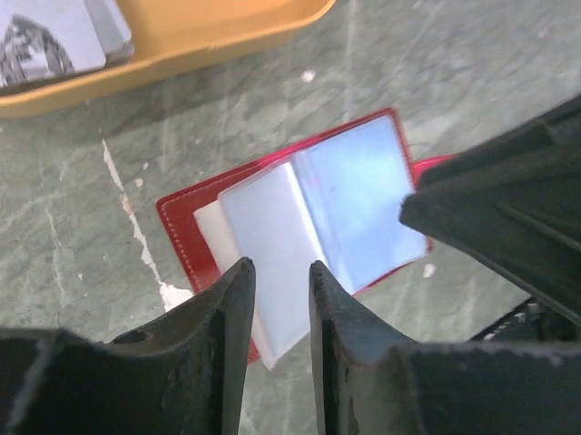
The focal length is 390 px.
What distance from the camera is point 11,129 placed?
170 millimetres

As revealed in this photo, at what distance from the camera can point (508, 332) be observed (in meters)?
0.327

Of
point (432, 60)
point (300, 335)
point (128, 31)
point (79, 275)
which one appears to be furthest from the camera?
point (432, 60)

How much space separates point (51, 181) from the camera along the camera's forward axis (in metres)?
0.178

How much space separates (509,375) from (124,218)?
18.9 centimetres

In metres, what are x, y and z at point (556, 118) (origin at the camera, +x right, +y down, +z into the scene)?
(0.090, -0.034, 0.130)

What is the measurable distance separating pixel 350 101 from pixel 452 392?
0.229m

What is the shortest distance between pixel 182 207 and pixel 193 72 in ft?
0.228

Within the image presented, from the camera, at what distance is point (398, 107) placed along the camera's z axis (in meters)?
0.257

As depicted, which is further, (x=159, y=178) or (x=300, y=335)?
(x=300, y=335)

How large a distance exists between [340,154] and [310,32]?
0.073m

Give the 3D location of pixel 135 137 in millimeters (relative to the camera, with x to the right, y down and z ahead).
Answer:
(-75, -39, 192)

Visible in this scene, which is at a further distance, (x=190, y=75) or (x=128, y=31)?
(x=190, y=75)

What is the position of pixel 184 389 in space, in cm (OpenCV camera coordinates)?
(-1.7, 2.7, 6.2)

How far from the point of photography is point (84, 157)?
7.21 inches

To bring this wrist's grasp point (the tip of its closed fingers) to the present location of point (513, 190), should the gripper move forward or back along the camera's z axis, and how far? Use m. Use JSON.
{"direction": "back", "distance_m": 0.026}

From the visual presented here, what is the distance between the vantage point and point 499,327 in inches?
12.70

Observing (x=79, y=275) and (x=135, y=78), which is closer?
(x=135, y=78)

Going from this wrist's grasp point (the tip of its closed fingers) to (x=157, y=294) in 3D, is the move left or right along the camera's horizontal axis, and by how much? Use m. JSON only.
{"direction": "left", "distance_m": 0.065}

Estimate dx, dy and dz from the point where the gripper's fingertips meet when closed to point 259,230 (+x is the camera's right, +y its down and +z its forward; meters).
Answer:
(-0.013, -0.011, 0.062)

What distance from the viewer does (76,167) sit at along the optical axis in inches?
7.16

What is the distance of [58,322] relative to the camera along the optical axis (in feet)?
0.604

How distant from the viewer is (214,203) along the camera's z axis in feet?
0.670

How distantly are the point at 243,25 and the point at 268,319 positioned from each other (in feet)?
0.516

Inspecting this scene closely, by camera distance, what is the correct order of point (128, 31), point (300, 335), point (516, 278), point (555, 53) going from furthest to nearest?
1. point (555, 53)
2. point (300, 335)
3. point (128, 31)
4. point (516, 278)

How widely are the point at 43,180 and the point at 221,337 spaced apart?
0.137m

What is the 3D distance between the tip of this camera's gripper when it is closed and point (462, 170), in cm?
8.0
